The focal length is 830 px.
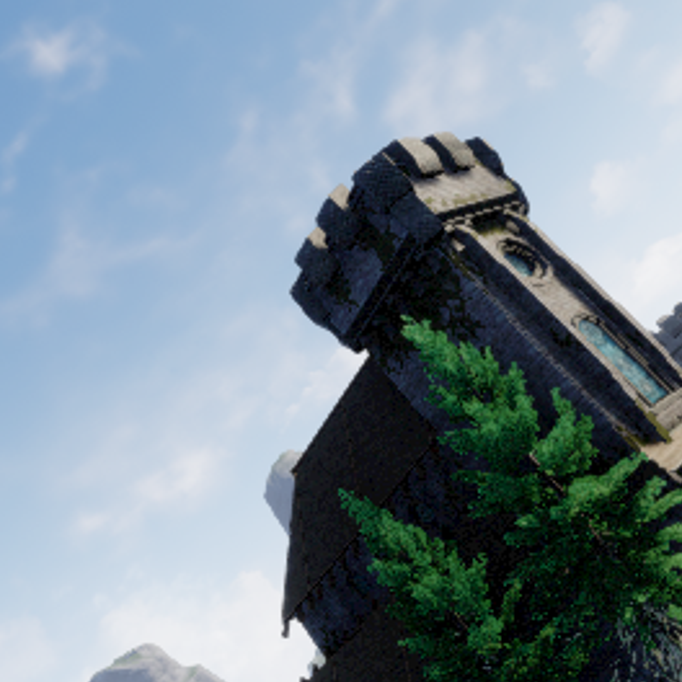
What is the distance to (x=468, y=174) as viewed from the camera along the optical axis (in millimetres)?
32379

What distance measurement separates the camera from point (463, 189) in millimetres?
31357

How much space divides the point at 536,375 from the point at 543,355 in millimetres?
792

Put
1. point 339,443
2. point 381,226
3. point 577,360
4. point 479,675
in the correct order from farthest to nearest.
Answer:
point 339,443
point 381,226
point 577,360
point 479,675

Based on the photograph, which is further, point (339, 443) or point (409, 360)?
point (339, 443)

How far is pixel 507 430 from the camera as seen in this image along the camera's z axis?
21.4 m

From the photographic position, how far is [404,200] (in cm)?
2924

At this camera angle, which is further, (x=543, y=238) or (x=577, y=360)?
(x=543, y=238)

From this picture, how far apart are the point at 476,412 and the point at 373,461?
46.3ft

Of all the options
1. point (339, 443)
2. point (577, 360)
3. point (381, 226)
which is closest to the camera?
point (577, 360)

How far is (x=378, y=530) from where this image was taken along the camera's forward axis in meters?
25.8

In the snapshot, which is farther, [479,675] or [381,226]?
[381,226]

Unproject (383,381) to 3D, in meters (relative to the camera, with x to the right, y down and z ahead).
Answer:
(1.87, 1.54, 35.73)

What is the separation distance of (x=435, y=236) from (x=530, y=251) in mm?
4530

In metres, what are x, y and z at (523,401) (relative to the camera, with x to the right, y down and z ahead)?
(4.65, 1.43, 21.33)

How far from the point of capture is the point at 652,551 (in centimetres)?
2078

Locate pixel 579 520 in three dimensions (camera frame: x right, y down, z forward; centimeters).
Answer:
(589, 429, 2092)

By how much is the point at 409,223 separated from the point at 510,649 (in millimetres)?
13858

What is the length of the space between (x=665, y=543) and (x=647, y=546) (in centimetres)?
52

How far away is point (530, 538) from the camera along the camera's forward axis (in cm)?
2328

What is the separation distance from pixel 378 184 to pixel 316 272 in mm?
4839

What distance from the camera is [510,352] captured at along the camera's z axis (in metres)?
28.4

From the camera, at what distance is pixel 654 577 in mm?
21204
